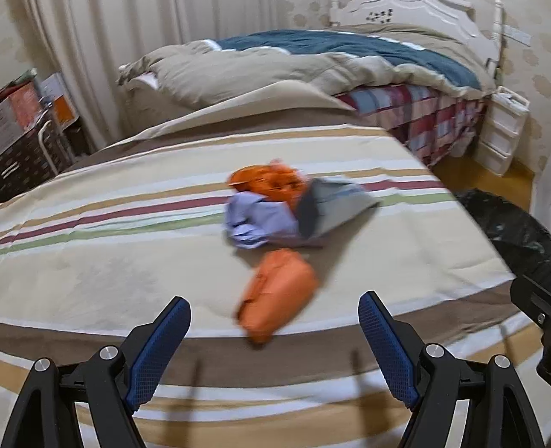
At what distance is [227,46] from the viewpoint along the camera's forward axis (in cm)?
84.5

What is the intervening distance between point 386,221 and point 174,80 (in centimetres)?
58.2

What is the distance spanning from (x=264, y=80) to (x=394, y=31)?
1.811m

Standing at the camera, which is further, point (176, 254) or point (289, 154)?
point (289, 154)

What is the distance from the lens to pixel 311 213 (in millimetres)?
143

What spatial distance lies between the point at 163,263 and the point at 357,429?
161 mm

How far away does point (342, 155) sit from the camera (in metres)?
0.260

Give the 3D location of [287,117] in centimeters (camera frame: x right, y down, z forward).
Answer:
(1.6, -13.5, 31.5)

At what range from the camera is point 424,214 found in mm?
192

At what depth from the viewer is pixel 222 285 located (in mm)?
160

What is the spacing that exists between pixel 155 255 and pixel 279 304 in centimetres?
10.4

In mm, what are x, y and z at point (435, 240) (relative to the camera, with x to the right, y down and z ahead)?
(121, 12, 172)

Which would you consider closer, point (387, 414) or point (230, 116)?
point (387, 414)

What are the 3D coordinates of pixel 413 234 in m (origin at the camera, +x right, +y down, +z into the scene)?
(0.104, 0.007, 0.178)

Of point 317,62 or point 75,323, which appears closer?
point 75,323

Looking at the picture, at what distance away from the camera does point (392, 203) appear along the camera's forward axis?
0.667 feet

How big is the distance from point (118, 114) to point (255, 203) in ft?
6.215

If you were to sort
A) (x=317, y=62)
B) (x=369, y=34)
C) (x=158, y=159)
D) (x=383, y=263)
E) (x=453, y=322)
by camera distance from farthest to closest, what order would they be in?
1. (x=369, y=34)
2. (x=317, y=62)
3. (x=158, y=159)
4. (x=383, y=263)
5. (x=453, y=322)

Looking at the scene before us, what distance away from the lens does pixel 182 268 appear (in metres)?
0.171

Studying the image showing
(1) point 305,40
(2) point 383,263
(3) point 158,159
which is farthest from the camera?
(1) point 305,40

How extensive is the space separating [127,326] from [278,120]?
0.281m

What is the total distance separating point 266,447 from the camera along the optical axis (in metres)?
0.090

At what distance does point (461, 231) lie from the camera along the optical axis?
17.6 centimetres
